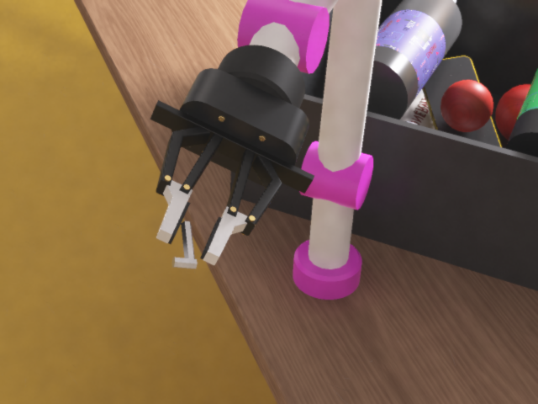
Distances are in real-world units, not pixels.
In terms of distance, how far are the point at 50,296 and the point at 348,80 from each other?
1277 mm

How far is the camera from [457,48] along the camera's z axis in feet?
5.015

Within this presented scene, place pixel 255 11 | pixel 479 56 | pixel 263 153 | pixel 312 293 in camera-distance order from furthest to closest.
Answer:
pixel 479 56 → pixel 312 293 → pixel 255 11 → pixel 263 153

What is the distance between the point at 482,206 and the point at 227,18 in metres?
0.671

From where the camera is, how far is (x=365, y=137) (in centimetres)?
119.7

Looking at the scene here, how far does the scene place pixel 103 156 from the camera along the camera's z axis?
2.551 metres

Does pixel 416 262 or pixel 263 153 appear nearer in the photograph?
pixel 263 153

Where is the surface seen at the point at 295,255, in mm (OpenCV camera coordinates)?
(30, 60, 1198)

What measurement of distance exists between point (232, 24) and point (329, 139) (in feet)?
2.138

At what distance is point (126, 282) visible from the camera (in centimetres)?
220.4

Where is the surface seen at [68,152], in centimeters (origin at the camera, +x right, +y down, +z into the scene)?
(-48.3, -11.9, 255.9)

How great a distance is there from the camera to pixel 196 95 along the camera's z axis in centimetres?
80.4

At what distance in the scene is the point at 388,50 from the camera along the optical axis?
1.229 meters

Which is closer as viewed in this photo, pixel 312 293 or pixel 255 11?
pixel 255 11

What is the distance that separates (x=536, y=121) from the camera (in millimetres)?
1150

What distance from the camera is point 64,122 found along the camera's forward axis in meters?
2.660

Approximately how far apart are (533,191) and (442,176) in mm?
101

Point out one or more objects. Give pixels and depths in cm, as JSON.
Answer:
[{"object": "bottle", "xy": [410, 52], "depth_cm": 124.4}]
